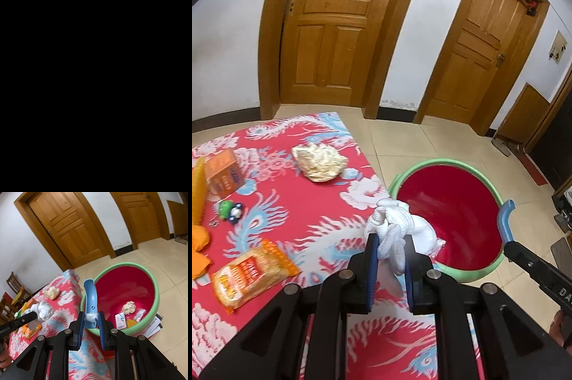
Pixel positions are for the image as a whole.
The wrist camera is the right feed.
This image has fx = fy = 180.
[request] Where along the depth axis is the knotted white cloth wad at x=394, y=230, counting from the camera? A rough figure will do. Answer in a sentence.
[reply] It's about 11 centimeters away.
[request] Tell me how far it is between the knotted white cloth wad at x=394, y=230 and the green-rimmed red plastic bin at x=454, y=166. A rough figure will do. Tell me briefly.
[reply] Around 30 centimeters, point to point.
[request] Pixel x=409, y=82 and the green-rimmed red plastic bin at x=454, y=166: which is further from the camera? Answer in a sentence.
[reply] Pixel x=409, y=82 lies farther out.
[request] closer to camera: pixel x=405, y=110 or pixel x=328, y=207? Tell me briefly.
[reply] Going with pixel x=328, y=207.
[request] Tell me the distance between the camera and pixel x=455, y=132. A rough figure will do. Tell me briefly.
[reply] Somewhere near 170 centimeters.
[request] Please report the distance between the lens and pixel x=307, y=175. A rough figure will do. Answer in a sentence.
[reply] I'd say 23 centimeters.
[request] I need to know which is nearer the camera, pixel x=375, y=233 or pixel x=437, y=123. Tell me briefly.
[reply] Going with pixel x=375, y=233.
